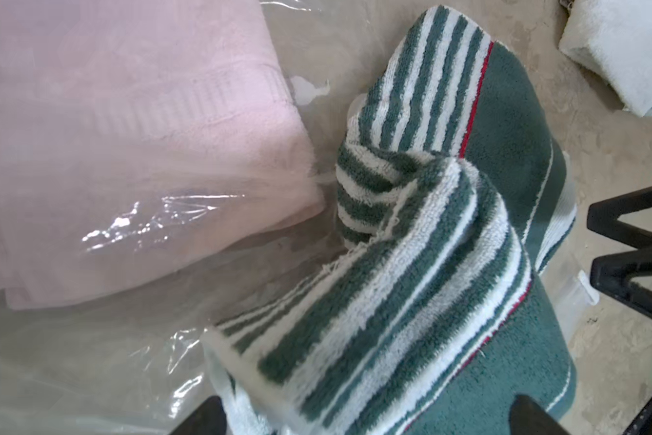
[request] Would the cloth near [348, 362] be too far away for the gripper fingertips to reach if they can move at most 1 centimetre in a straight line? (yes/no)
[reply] yes
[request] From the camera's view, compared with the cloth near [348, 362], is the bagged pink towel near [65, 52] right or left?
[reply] left
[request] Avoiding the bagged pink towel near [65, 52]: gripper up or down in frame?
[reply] down
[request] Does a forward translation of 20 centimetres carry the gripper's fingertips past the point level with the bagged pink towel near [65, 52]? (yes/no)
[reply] yes
